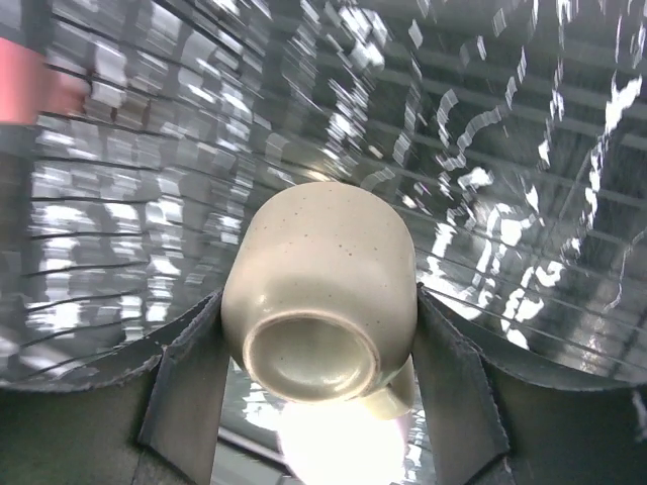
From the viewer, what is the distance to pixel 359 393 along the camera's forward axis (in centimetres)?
12.1

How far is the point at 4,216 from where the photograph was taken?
0.458m

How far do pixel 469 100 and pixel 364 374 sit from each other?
25.0 cm

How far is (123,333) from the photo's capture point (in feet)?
1.432

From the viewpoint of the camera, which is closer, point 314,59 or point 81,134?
point 314,59

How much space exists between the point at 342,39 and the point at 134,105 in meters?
0.211

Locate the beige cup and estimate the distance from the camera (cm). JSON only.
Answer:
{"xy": [318, 289], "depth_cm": 10.8}

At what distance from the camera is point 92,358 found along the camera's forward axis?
0.458 m

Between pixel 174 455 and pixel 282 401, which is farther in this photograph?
pixel 282 401

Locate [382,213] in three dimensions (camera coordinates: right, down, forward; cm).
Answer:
(1.9, -1.1, 13.4)

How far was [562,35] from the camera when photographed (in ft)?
0.888

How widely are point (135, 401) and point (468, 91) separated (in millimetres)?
301

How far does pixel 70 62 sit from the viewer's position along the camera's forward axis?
1.287ft

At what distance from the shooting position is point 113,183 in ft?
1.324

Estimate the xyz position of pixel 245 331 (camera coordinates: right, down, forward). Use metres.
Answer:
(-0.023, 0.024, 0.113)

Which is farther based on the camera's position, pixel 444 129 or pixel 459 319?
pixel 444 129

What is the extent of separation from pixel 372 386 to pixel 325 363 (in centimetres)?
1.7

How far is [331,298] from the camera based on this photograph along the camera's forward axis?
0.107 meters
